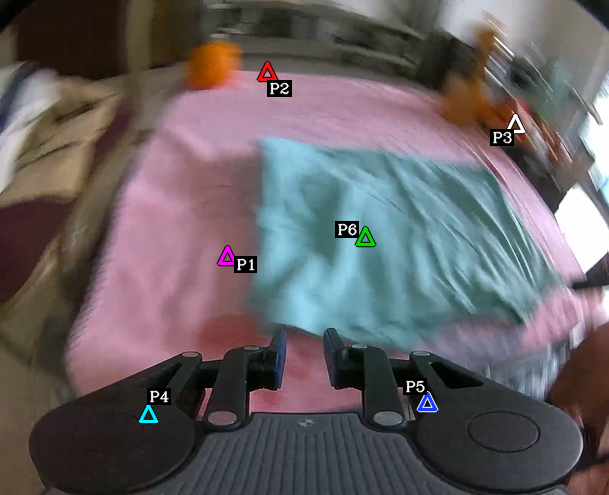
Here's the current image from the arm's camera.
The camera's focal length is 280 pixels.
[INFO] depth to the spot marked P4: 56 mm.
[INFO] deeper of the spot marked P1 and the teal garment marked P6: The teal garment marked P6.
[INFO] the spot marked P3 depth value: 451 mm.
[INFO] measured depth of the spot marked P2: 500 mm.
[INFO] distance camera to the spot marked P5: 70 mm.
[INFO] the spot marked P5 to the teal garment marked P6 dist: 200 mm.
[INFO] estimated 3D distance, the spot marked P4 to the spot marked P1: 176 mm.
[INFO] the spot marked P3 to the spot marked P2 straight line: 570 mm.
